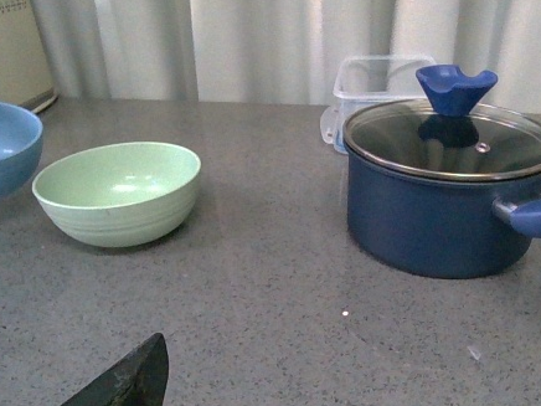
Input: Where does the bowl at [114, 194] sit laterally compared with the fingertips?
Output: Best guess: 20.1 cm left.
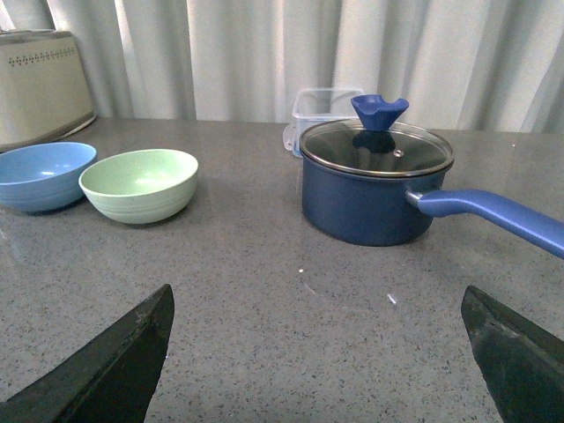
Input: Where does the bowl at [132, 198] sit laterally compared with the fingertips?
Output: Best guess: 16.3 cm left.
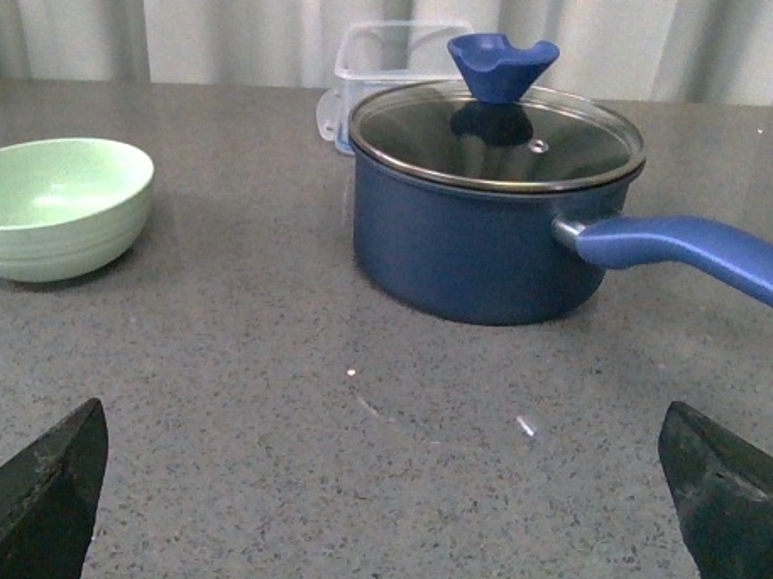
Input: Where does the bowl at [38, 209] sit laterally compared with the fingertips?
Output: Best guess: 20.0 cm left.
